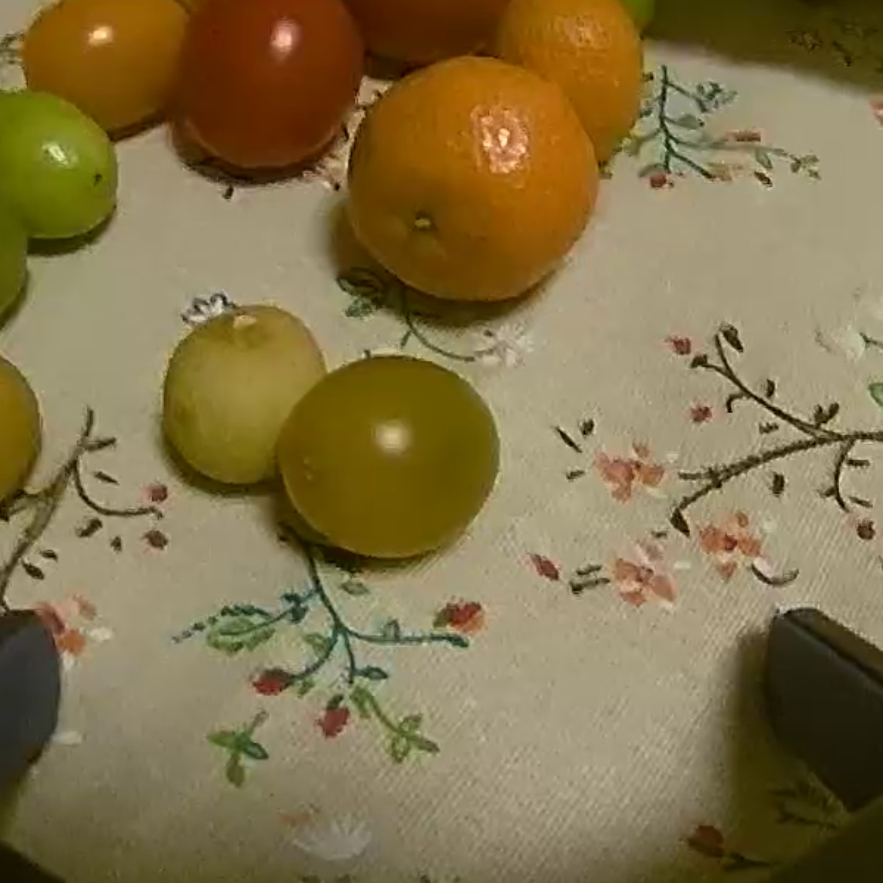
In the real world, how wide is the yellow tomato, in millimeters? Just about 30 millimeters.
